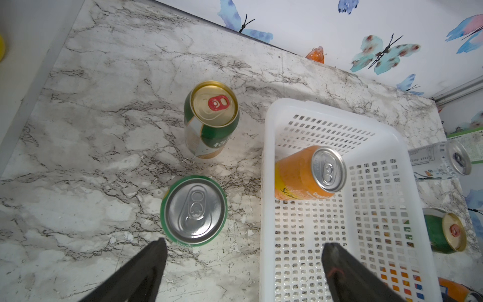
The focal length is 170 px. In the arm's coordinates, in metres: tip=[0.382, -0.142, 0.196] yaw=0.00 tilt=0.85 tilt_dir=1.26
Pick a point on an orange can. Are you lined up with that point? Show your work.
Orange can: at (311, 173)
Where the gripper would land, going straight down: (219, 235)
Offset right in the image ≈ 0.100 m
Offset up in the image ≈ 0.059 m
Image right, in the arm's axes = (cos(yaw), sin(yaw)) = (cos(0.00), sin(0.00)) = (1.000, 0.000)
Image up, in the arm's axes = (-sin(yaw), cos(yaw)) = (0.000, 1.000)
Move = offset right × image right + offset up × image up = 0.100 × (1.000, 0.000) + 0.059 × (0.000, 1.000) = (0.100, 0.059) m
Target = tip + move = (0.382, -0.142) + (0.100, 0.059) = (0.482, -0.083) m
Distance to move = √(0.100² + 0.059²) = 0.116 m
Lined up (within 0.02 m)? 0.116 ≥ 0.02, so no
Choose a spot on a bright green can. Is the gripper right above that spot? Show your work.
Bright green can: at (193, 204)
Where the gripper would land, going straight down: (219, 235)
Offset right in the image ≈ -0.025 m
Offset up in the image ≈ 0.025 m
Image right, in the arm's axes = (cos(yaw), sin(yaw)) = (cos(0.00), sin(0.00)) = (1.000, 0.000)
Image up, in the arm's axes = (-sin(yaw), cos(yaw)) = (0.000, 1.000)
Move = offset right × image right + offset up × image up = -0.025 × (1.000, 0.000) + 0.025 × (0.000, 1.000) = (-0.025, 0.025) m
Target = tip + move = (0.382, -0.142) + (-0.025, 0.025) = (0.357, -0.117) m
Distance to move = √((-0.025)² + 0.025²) = 0.035 m
Lined up (within 0.02 m)? 0.035 ≥ 0.02, so no
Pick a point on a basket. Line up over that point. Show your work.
Basket: at (371, 218)
Where the gripper would land, going straight down: (219, 235)
Offset right in the image ≈ 0.285 m
Offset up in the image ≈ 0.011 m
Image right, in the arm's axes = (cos(yaw), sin(yaw)) = (cos(0.00), sin(0.00)) = (1.000, 0.000)
Image up, in the arm's axes = (-sin(yaw), cos(yaw)) = (0.000, 1.000)
Move = offset right × image right + offset up × image up = 0.285 × (1.000, 0.000) + 0.011 × (0.000, 1.000) = (0.285, 0.011) m
Target = tip + move = (0.382, -0.142) + (0.285, 0.011) = (0.667, -0.131) m
Distance to move = √(0.285² + 0.011²) = 0.285 m
Lined up before the move (within 0.02 m)? 0.285 ≥ 0.02, so no
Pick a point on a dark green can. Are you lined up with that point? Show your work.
Dark green can: at (438, 228)
Where the gripper would land, going straight down: (219, 235)
Offset right in the image ≈ 0.335 m
Offset up in the image ≈ -0.002 m
Image right, in the arm's axes = (cos(yaw), sin(yaw)) = (cos(0.00), sin(0.00)) = (1.000, 0.000)
Image up, in the arm's axes = (-sin(yaw), cos(yaw)) = (0.000, 1.000)
Move = offset right × image right + offset up × image up = 0.335 × (1.000, 0.000) + (-0.002) × (0.000, 1.000) = (0.335, -0.002) m
Target = tip + move = (0.382, -0.142) + (0.335, -0.002) = (0.717, -0.144) m
Distance to move = √(0.335² + (-0.002)²) = 0.335 m
Lined up (within 0.02 m)? 0.335 ≥ 0.02, so no
